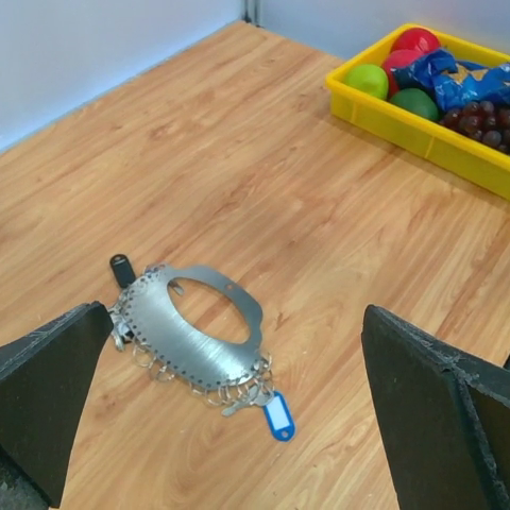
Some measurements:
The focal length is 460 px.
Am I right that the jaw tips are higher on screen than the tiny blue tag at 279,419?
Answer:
Yes.
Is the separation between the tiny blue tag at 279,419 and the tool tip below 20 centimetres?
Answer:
No.
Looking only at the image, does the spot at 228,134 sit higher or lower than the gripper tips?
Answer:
Higher.
